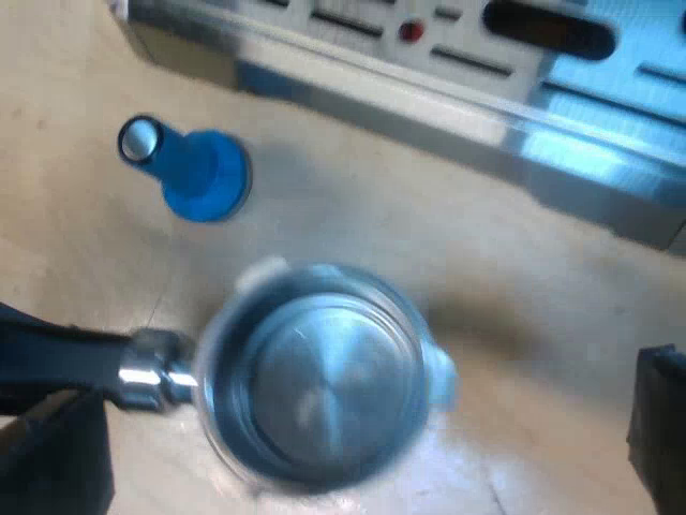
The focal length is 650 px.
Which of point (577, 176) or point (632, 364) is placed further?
point (632, 364)

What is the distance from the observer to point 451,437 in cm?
31.4

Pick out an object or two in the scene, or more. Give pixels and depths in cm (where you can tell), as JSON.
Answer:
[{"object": "steel espresso machine", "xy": [482, 86], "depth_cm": 27.5}, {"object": "round metal holder", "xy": [311, 376]}]

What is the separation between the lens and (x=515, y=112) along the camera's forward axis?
26.9cm

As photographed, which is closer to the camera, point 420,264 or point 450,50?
point 450,50

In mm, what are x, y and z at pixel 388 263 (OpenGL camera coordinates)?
(18, 3, -335)

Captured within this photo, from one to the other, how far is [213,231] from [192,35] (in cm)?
10.2

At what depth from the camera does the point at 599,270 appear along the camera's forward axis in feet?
1.01

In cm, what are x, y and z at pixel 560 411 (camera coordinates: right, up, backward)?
(9.5, -6.5, -30.3)

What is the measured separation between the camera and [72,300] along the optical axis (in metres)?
0.39

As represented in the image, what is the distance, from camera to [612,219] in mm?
288

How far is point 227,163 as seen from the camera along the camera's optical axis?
1.149ft

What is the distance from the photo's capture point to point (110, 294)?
1.244ft

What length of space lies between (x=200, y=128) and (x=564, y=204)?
0.21 metres

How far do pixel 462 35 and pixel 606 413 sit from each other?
7.03 inches

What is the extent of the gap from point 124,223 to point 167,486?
0.491ft

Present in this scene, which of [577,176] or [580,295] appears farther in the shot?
[580,295]

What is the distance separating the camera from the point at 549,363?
30.7cm
